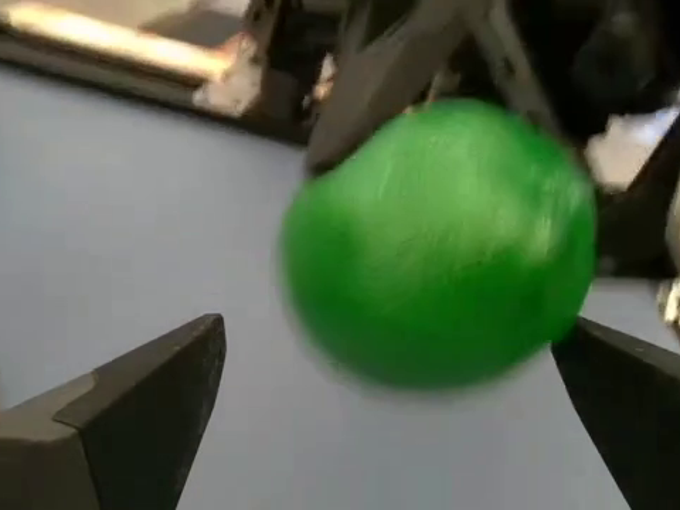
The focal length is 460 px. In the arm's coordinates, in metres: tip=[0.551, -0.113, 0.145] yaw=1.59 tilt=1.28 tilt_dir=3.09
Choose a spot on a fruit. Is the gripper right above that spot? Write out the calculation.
Fruit: at (442, 242)
Going straight down, the gripper lands at: (384, 339)
Offset right in the image ≈ 0.000 m
Offset up in the image ≈ -0.009 m (as if seen from straight overhead; perspective puts the point's pixel above the landing spot)
Image right, in the arm's axes = (cos(yaw), sin(yaw)) = (cos(1.59), sin(1.59)) = (-0.019, 1.000)
Image up, in the arm's axes = (-sin(yaw), cos(yaw)) = (-1.000, -0.019)
Move = offset right * image right + offset up * image up = 0.000 * (-0.019, 1.000) + (-0.009) * (-1.000, -0.019) = (0.009, 0.000) m
New position = tip + move = (0.551, -0.113) + (0.009, 0.000) = (0.560, -0.113) m
Distance to move = sqrt(0.009^2 + 0.000^2) = 0.009 m
Lined up (within 0.02 m)? 0.009 < 0.02, so yes
